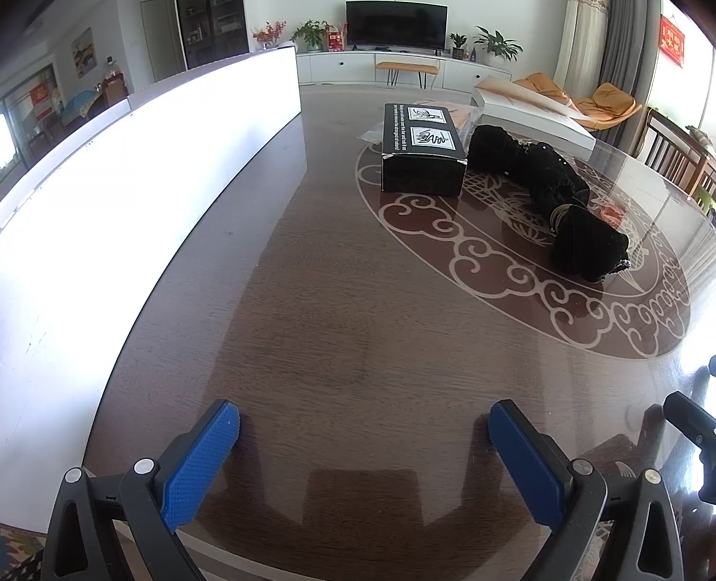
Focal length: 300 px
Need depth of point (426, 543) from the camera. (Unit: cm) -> Approximately 7.7 cm
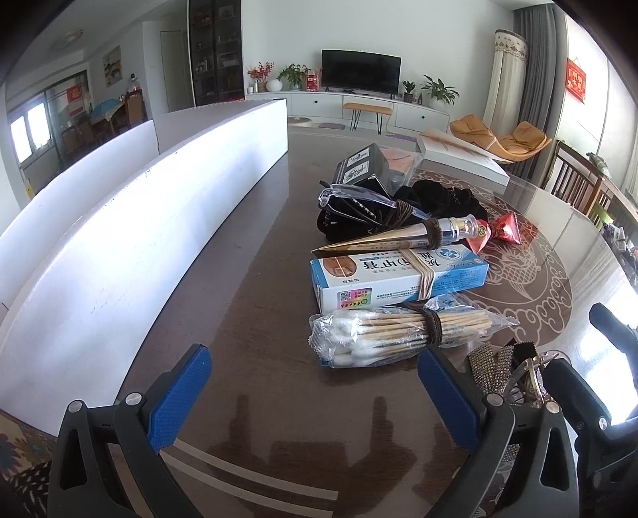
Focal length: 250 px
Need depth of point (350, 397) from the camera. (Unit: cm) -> Approximately 13.6 cm
